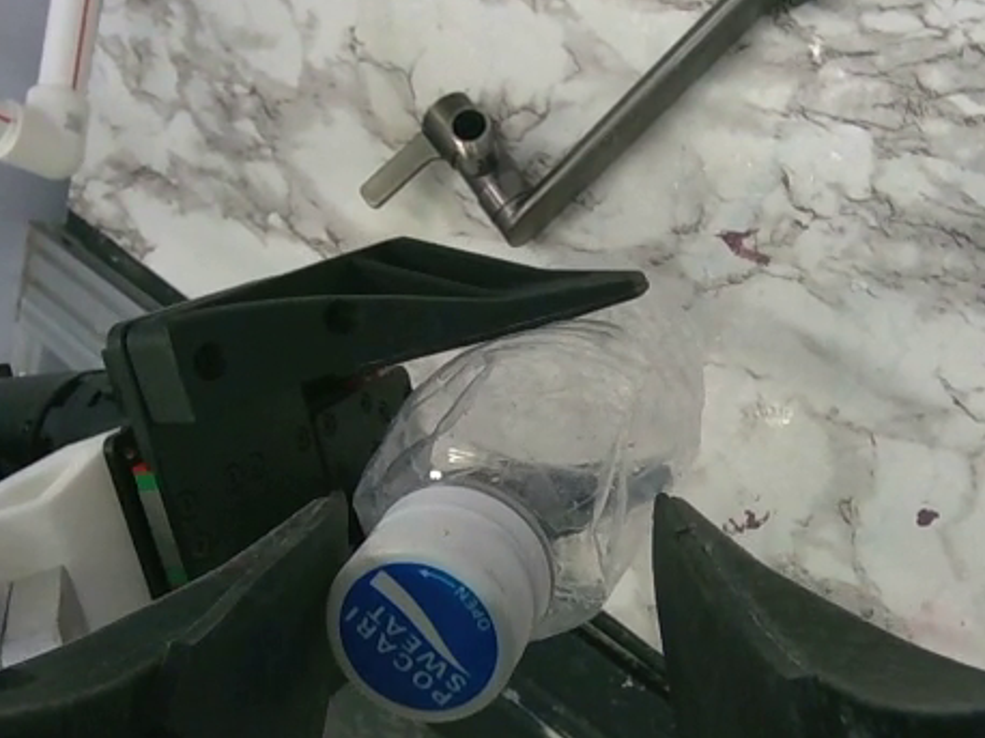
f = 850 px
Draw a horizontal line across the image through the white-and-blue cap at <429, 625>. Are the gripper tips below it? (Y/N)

N

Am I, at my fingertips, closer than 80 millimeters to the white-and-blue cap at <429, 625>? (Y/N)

Y

